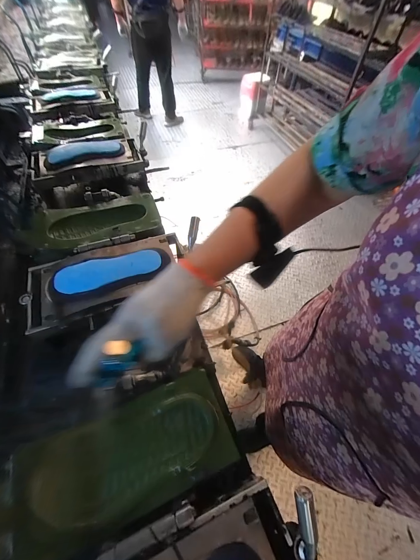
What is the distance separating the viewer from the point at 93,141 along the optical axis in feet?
3.274

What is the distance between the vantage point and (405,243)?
17.2cm

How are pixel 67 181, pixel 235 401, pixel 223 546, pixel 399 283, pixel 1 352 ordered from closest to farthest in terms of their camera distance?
pixel 399 283, pixel 223 546, pixel 1 352, pixel 67 181, pixel 235 401

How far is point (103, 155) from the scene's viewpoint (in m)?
0.944

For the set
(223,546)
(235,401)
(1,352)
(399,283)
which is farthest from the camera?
(235,401)

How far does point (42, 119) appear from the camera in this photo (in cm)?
130.6

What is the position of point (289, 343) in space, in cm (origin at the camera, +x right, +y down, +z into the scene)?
(17.6, 14.1, 53.5)

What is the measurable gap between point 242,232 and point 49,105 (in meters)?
1.593

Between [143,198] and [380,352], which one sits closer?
[380,352]

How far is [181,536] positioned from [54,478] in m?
0.222

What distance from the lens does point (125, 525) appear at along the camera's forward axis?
1.217ft

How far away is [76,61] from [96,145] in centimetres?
151.5

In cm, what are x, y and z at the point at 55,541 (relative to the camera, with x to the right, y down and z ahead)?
(-22.6, 38.3, 35.4)

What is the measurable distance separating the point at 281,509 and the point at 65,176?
5.052ft

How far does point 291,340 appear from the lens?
533mm

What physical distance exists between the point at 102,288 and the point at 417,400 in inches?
22.29

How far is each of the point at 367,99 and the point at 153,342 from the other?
1.006 ft

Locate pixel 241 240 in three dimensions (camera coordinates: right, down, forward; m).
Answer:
(0.038, -0.046, 0.286)

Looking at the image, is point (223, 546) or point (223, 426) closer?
point (223, 546)

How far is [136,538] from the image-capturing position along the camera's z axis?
0.335 m

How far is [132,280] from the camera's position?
59.1cm

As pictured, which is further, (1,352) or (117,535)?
(1,352)

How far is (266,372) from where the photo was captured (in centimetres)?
78.0
